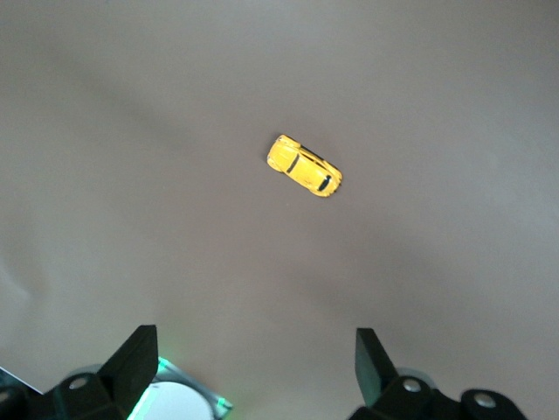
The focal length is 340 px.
<question>What's the physical length of the yellow beetle car at pixel column 292, row 159? Use a full sentence.</question>
<answer>A ruler laid along the yellow beetle car at pixel column 292, row 159 would read about 4.2 in.</answer>
